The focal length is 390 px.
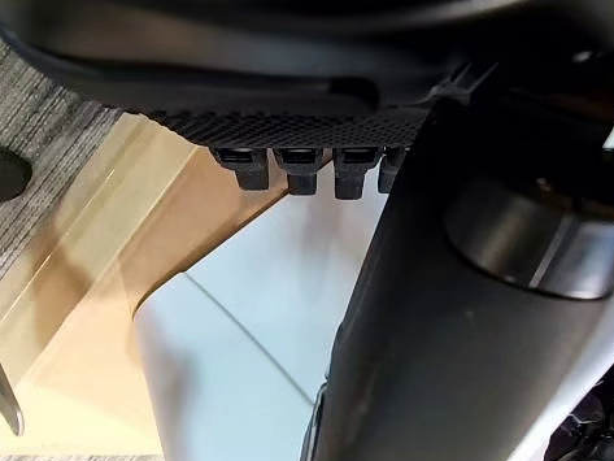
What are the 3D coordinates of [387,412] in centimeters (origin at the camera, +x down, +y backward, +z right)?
(3.1, -6.7, 1.4)

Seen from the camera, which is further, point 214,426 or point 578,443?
point 578,443

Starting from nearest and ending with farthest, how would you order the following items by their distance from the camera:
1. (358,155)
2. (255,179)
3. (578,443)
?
(358,155)
(255,179)
(578,443)

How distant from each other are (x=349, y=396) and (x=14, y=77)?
580 mm

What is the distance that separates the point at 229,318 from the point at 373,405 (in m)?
0.27

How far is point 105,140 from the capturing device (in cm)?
54.4

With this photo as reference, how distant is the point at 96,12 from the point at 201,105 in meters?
0.02

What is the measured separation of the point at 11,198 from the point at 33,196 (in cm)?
2.3

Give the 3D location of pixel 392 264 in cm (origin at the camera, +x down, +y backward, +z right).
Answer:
(0.5, -5.8, 1.3)

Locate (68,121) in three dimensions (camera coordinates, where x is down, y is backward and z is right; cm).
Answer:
(-13.9, -52.0, -30.4)

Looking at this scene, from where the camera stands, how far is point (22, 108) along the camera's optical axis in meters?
0.50

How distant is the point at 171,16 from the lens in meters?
0.04

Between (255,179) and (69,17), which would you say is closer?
(69,17)

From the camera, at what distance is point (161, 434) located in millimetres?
283

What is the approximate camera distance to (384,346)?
6.2 cm

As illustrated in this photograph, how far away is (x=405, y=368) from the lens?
0.06 metres

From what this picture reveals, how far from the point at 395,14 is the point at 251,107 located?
0.03m

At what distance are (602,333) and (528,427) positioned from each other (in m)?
0.19

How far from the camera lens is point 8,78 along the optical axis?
48.0cm

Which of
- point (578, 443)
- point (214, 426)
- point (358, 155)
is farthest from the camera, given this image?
point (578, 443)

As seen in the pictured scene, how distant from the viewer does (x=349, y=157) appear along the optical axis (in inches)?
5.03

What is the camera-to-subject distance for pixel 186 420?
276 millimetres

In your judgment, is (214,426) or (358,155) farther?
(214,426)
